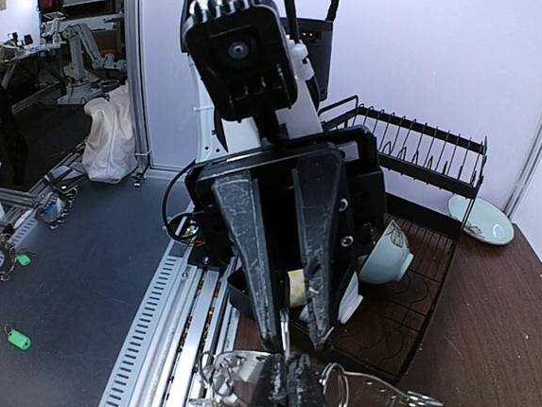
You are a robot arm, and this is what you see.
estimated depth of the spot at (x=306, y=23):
18.2 centimetres
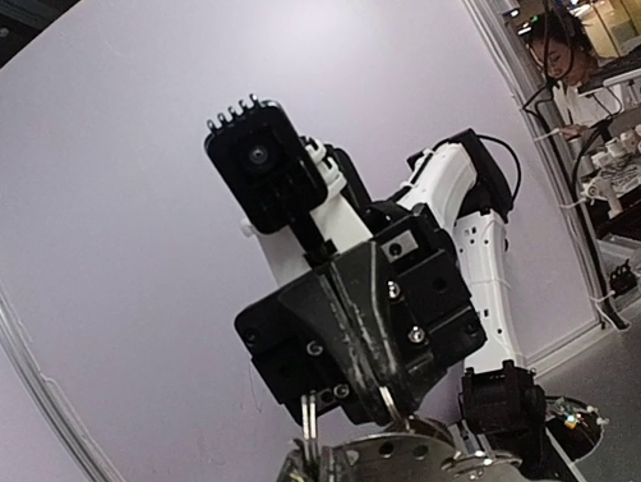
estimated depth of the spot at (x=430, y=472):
9.8 centimetres
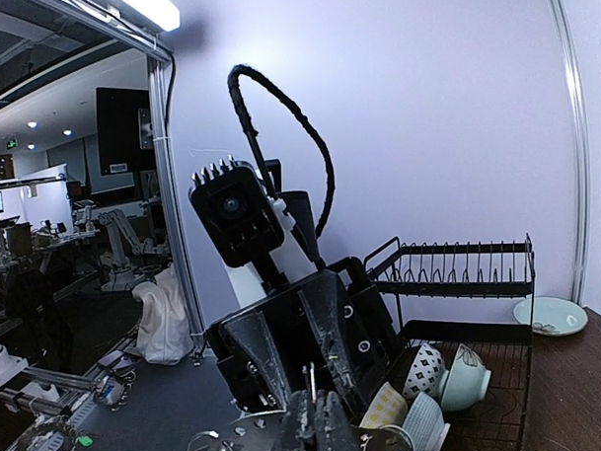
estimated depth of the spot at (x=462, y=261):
64.4 centimetres
